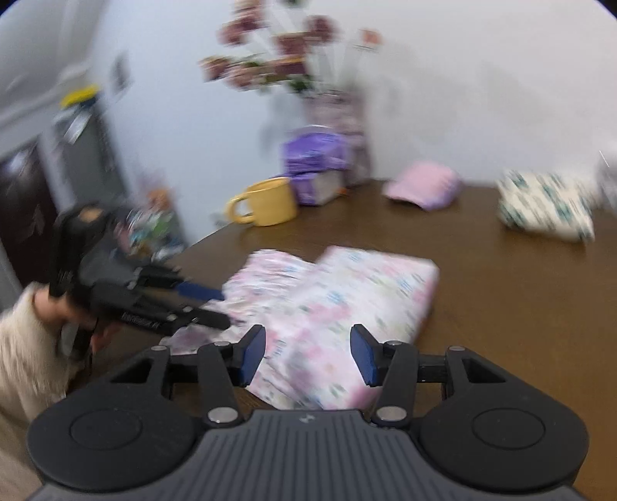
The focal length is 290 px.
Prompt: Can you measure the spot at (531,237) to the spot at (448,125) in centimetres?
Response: About 36.4 centimetres

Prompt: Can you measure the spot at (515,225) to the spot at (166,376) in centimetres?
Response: About 44.4 centimetres

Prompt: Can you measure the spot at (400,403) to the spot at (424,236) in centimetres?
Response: About 37.5 centimetres

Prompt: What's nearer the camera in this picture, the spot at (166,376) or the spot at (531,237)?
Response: The spot at (166,376)

